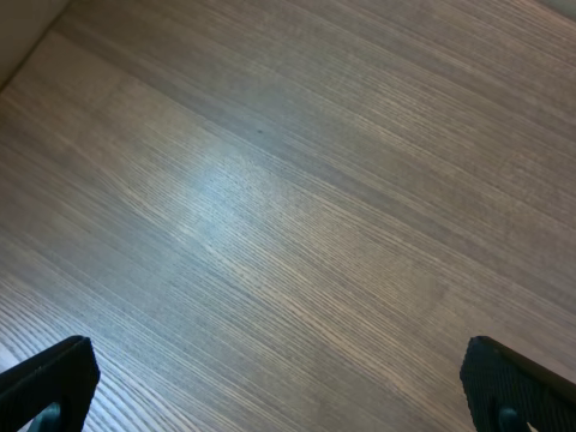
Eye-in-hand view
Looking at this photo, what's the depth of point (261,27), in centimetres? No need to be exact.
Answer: 39 centimetres
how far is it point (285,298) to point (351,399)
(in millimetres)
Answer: 101 millimetres
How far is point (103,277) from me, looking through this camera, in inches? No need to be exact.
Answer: 14 inches
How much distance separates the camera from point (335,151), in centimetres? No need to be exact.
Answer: 37 centimetres
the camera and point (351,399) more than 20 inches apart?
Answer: no
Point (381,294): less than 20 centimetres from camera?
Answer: no
